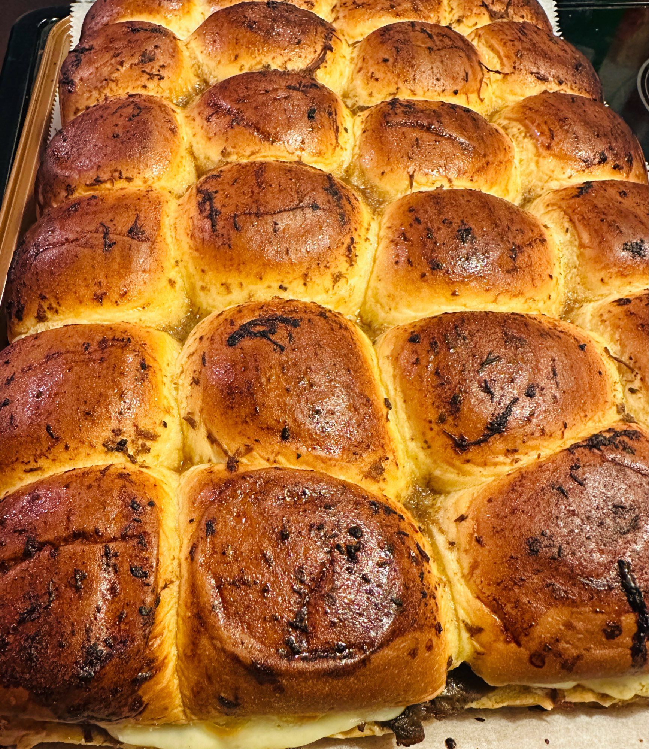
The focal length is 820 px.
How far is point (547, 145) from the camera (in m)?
0.251
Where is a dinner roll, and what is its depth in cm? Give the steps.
Pixel: (303, 598)
Endpoints: (182, 544), (447, 659)
Span in the image = √((447 − 182)² + (659 − 544)²) = 289 px
True span ≈ 6.2 cm
Depth = focal length × true span ÷ span in the image = 820 × 6.2 ÷ 289 = 17.6 cm
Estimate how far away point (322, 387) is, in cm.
19.3
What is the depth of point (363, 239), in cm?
22.6
